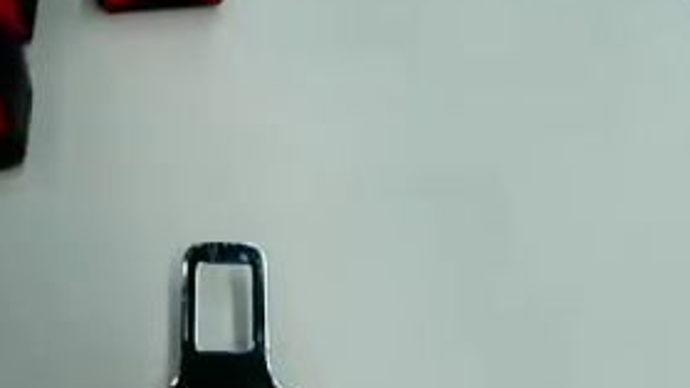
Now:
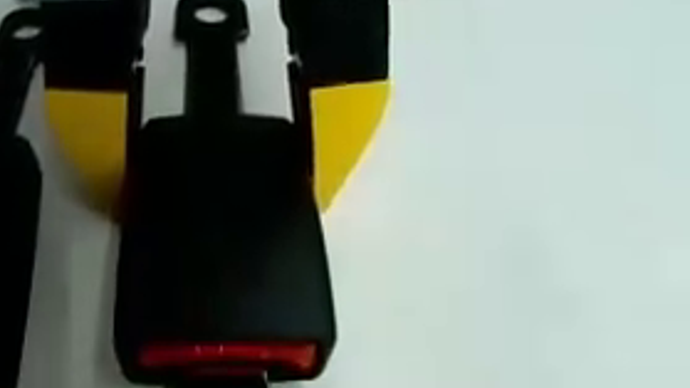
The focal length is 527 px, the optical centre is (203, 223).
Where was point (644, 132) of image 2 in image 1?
out of view
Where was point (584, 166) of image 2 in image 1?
out of view
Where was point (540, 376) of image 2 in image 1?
[414, 15]
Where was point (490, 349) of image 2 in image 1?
out of view
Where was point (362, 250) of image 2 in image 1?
out of view
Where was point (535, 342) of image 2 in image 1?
out of view
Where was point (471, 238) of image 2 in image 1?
out of view
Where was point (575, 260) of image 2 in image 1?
out of view
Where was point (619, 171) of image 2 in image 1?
out of view
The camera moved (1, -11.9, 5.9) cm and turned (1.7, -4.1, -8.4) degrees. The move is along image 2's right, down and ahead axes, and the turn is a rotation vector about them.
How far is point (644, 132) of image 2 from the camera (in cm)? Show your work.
Match in image 1: out of view, so can't triangulate
Depth by eye ≈ 18.7 cm
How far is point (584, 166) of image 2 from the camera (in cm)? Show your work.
Match in image 1: out of view, so can't triangulate
Depth by eye ≈ 17.6 cm
